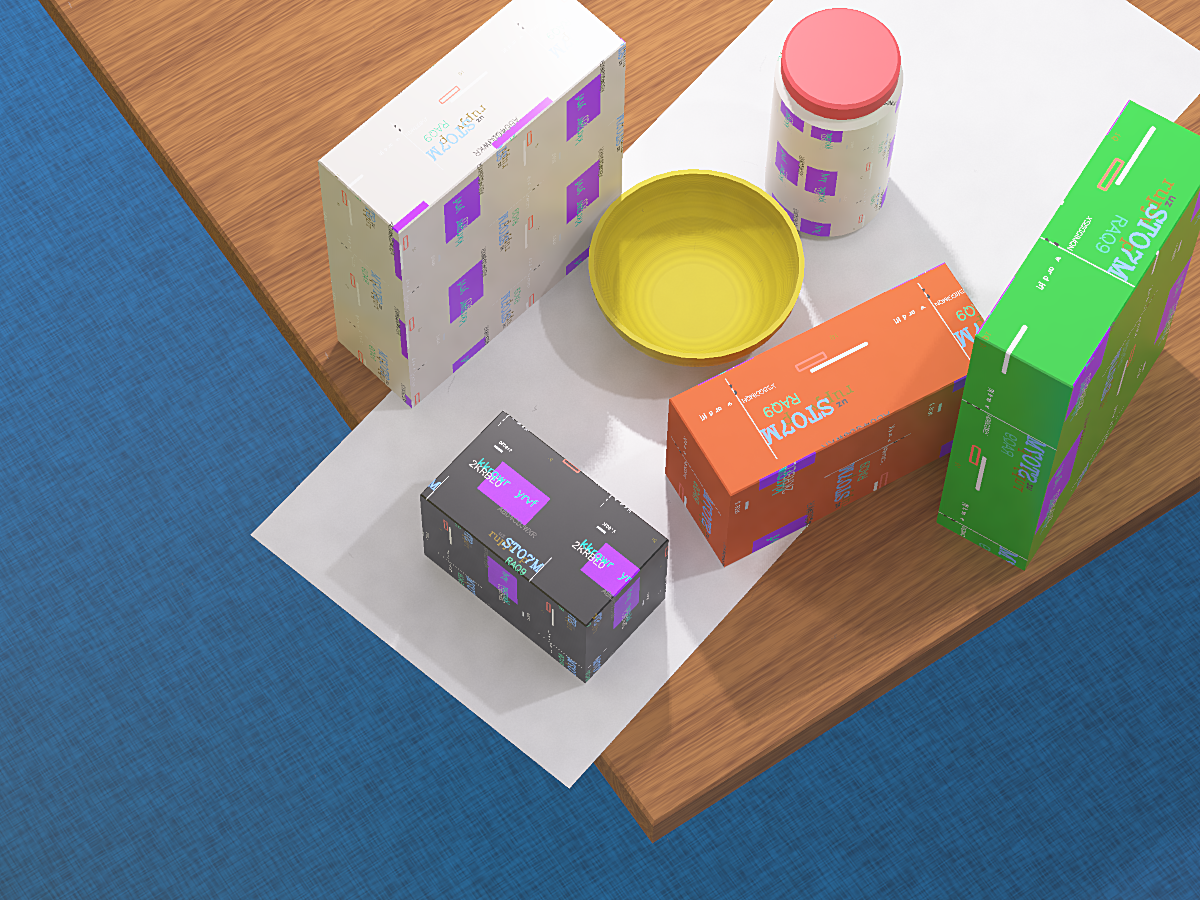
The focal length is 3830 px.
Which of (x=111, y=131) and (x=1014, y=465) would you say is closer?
(x=1014, y=465)

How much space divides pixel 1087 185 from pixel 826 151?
19.7cm

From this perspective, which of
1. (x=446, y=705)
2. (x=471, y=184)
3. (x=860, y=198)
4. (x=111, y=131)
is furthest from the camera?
(x=111, y=131)

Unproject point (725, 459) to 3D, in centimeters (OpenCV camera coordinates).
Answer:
(6.7, 0.5, 203.7)

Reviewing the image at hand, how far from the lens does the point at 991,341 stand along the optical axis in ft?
6.311

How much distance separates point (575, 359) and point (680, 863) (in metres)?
0.922

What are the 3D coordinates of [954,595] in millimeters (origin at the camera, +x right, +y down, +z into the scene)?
(195, 80, 2106)

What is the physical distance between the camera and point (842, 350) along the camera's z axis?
206.7 centimetres

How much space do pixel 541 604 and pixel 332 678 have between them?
3.476 feet

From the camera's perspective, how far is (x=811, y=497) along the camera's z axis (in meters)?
2.091

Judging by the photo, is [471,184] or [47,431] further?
[47,431]

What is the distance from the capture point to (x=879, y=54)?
6.858 feet

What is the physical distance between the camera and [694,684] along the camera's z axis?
2.081 metres

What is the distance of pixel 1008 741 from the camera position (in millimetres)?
3054

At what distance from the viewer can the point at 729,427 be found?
6.712ft

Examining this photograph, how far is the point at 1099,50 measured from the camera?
2262 mm

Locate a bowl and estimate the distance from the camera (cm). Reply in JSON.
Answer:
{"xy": [696, 267], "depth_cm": 219.0}

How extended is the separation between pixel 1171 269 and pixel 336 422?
1261mm
